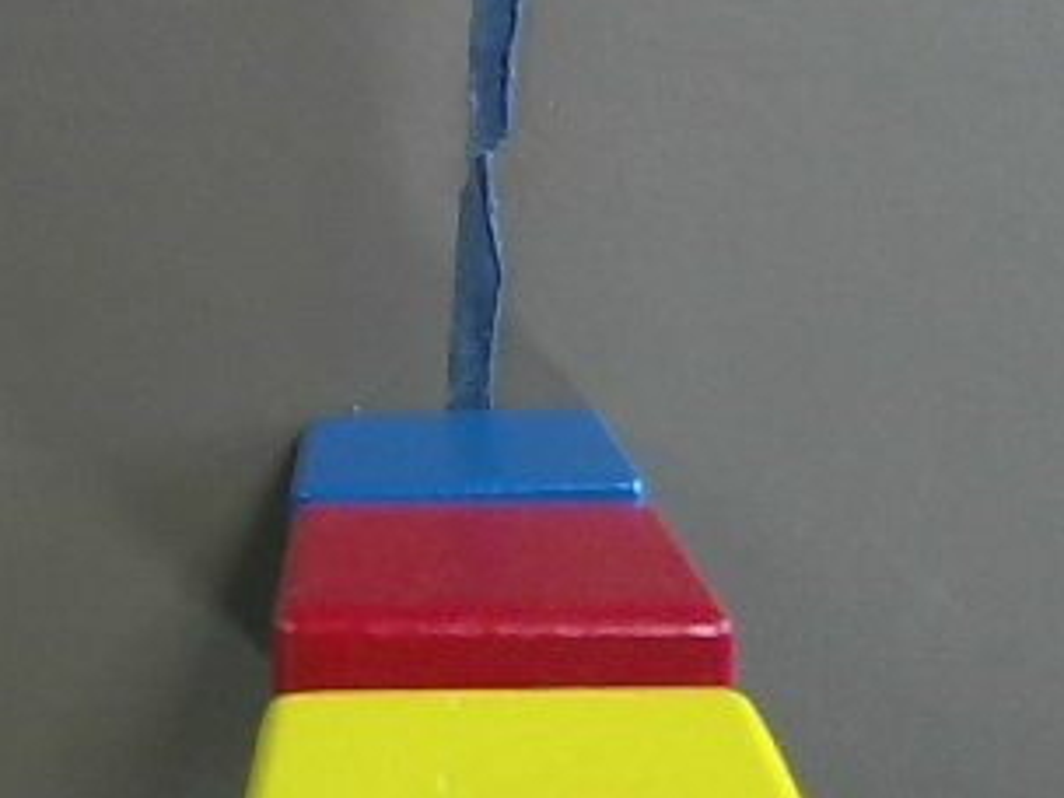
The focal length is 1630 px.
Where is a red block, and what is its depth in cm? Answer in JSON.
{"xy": [435, 589], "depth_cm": 19.0}
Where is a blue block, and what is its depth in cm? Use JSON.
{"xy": [544, 449], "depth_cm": 24.7}
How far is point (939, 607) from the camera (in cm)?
28.0
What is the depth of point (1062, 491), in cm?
27.9
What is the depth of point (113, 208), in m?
0.271
